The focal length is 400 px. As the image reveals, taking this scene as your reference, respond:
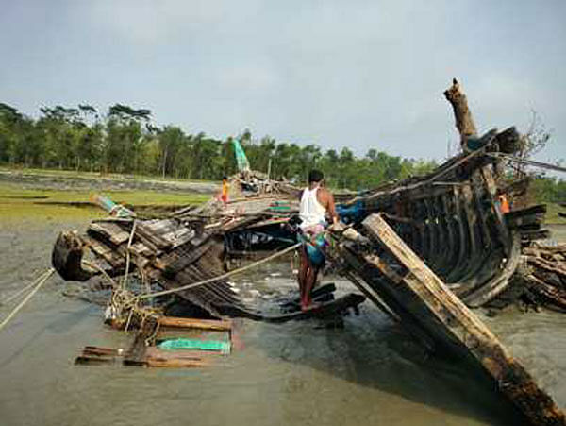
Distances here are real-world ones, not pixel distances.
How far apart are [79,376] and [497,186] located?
6989 mm

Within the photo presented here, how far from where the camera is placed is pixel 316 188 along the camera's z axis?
6.04 metres

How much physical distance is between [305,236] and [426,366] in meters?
2.27

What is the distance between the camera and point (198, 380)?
4500mm

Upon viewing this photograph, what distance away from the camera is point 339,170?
7106 centimetres

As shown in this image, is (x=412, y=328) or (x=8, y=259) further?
(x=8, y=259)

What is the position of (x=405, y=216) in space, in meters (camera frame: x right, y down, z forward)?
(2.75, 0.09, 9.05)

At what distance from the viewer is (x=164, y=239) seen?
6359 millimetres

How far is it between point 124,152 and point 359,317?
2240 inches

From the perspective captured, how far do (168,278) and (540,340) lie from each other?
589 cm

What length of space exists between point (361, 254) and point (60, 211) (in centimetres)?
2141

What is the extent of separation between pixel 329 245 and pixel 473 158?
326cm

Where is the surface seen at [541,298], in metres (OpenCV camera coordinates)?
(5.25, 1.75, 8.17)

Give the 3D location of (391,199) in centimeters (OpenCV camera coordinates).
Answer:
(244, -30, 901)

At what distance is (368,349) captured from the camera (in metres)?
5.50

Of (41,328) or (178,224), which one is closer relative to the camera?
(41,328)

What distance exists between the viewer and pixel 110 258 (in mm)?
5879

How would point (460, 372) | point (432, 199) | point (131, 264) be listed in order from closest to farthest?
1. point (460, 372)
2. point (131, 264)
3. point (432, 199)

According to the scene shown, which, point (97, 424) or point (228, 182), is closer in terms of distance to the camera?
point (97, 424)

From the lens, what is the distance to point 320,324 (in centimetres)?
654

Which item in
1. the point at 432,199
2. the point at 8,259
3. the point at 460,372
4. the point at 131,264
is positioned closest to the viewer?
the point at 460,372

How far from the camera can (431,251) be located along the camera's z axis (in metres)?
8.30

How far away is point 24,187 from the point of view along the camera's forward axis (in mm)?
34594
